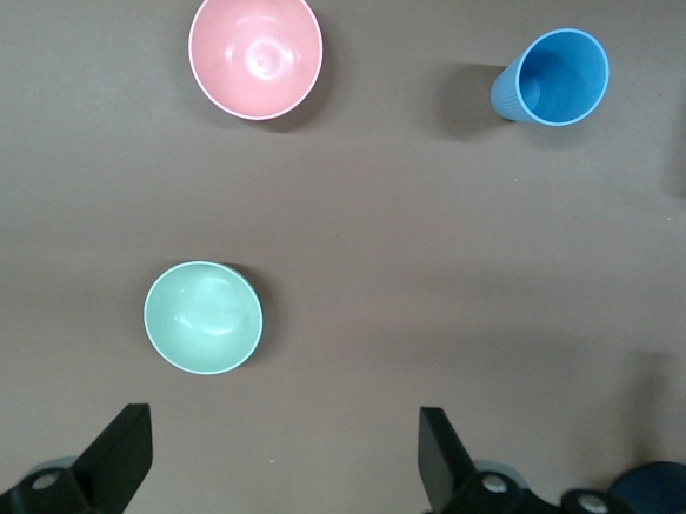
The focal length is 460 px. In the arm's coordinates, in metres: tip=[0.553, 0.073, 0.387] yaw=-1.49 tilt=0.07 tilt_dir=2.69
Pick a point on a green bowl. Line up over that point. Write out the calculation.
Green bowl: at (202, 311)
Going straight down, the gripper lands at: (318, 244)
Offset right in the picture ≈ -0.142 m
Offset up in the picture ≈ -0.081 m
Picture right, in the arm's axes = (cos(yaw), sin(yaw)) = (cos(-1.49), sin(-1.49)) = (0.081, -0.997)
Picture up, in the arm's axes = (-sin(yaw), cos(yaw)) = (0.997, 0.081)
Move = offset right × picture right + offset up × picture up = -0.142 × (0.081, -0.997) + (-0.081) × (0.997, 0.081) = (-0.092, 0.135) m
New position = tip + move = (0.553, 0.073) + (-0.092, 0.135) = (0.461, 0.208) m
Length of the move = √((-0.092)² + 0.135²) = 0.163 m
Lined up before the move (within 0.02 m)? 0.163 ≥ 0.02, so no
